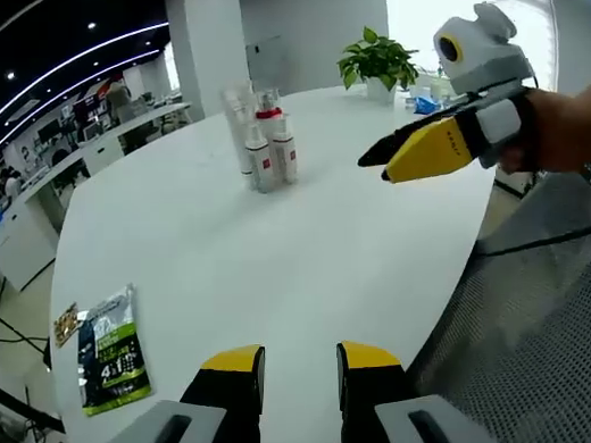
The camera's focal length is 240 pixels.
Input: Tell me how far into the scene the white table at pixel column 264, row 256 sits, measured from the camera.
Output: Somewhere near 28.8cm.
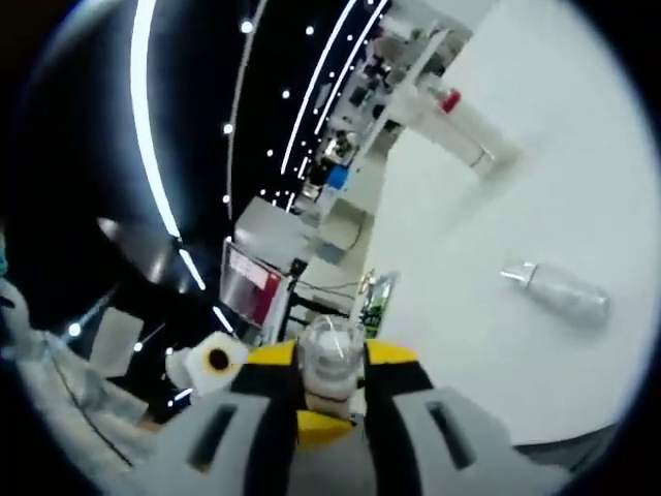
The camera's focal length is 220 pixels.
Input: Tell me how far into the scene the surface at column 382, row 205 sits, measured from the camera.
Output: Somewhere near 76.2cm.
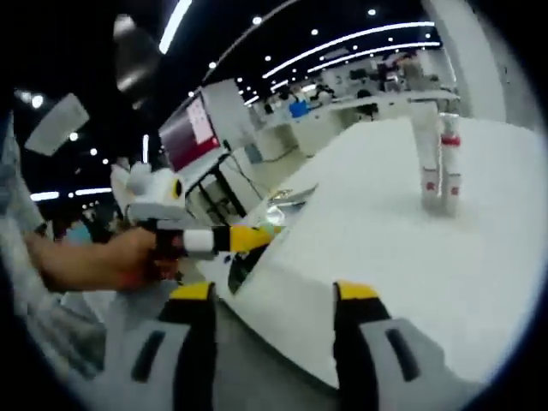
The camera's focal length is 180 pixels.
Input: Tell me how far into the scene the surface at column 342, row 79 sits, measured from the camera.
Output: Somewhere near 426.9cm.
